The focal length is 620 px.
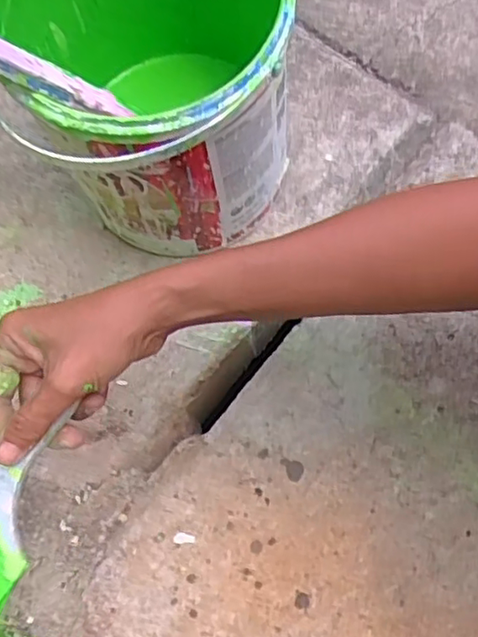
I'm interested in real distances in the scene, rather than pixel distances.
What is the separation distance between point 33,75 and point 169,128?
0.077 metres

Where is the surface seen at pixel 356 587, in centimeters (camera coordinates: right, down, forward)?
(8.3, 18.9, 41.9)

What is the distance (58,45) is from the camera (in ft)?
1.567

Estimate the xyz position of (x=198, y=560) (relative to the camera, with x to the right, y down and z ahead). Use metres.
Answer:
(-0.028, 0.173, 0.436)

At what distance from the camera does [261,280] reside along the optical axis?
346 millimetres

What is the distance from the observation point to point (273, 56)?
35.5cm

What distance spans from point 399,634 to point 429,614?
0.025 metres

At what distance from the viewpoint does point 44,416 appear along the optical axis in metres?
0.349

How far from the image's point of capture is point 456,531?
0.426m

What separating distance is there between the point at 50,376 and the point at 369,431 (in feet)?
0.773

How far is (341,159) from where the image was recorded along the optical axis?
54.1cm

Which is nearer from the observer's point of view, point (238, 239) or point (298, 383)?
point (298, 383)

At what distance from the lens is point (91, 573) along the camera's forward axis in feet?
1.446

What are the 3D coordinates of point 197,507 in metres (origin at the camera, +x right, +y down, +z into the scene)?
(-0.030, 0.139, 0.449)

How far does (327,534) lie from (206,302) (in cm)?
20.1

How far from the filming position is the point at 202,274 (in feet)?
1.137

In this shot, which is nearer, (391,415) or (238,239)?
(391,415)

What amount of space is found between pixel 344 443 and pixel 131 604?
189 millimetres

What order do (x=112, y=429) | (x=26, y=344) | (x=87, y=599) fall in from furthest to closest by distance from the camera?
(x=112, y=429), (x=87, y=599), (x=26, y=344)

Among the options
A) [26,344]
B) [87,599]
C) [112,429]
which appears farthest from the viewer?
[112,429]

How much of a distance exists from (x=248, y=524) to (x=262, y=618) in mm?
63

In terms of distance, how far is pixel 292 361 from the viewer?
47.8cm

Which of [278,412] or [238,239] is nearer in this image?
[278,412]
